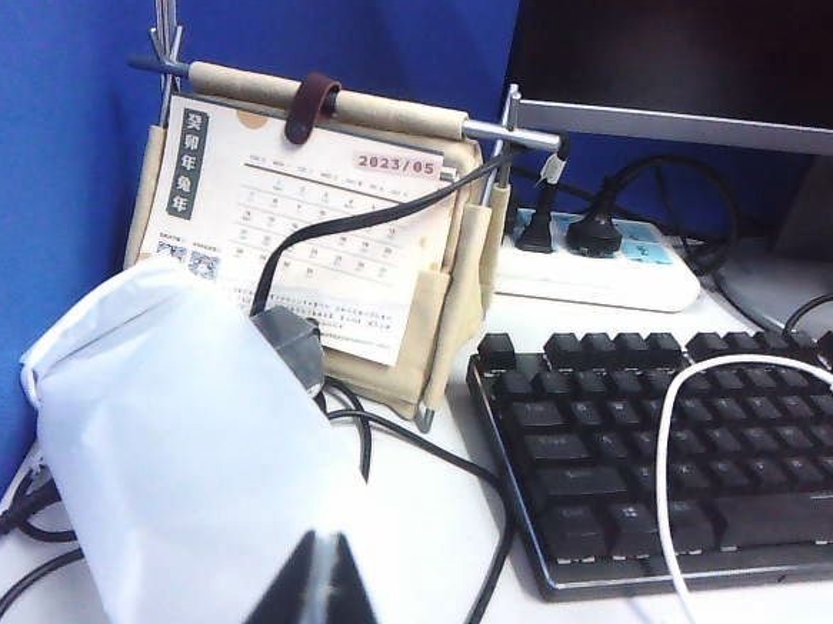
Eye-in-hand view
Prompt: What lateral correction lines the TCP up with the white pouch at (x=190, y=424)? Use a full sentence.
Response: The sideways correction needed to align the end effector with the white pouch at (x=190, y=424) is 6.7 centimetres to the left.

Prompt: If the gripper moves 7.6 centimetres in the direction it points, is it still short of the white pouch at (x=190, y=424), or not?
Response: yes

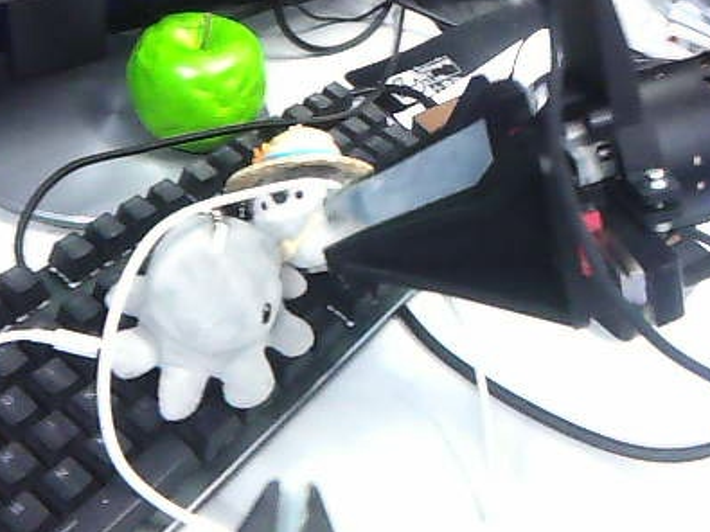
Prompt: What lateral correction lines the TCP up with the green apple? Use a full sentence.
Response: The sideways correction needed to align the end effector with the green apple is 9.1 centimetres to the left.

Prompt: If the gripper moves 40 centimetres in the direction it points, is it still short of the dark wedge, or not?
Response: no

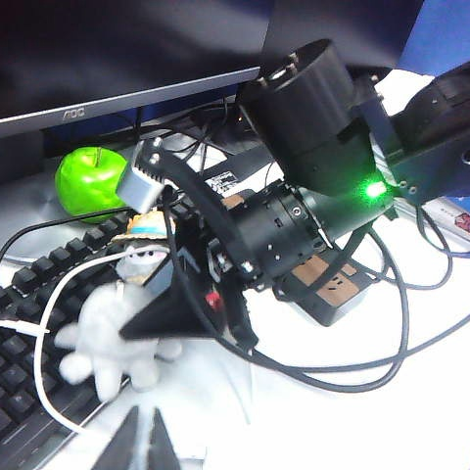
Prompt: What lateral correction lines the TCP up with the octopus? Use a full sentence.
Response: The sideways correction needed to align the end effector with the octopus is 5.0 centimetres to the left.

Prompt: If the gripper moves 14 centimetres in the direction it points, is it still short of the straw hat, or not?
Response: yes

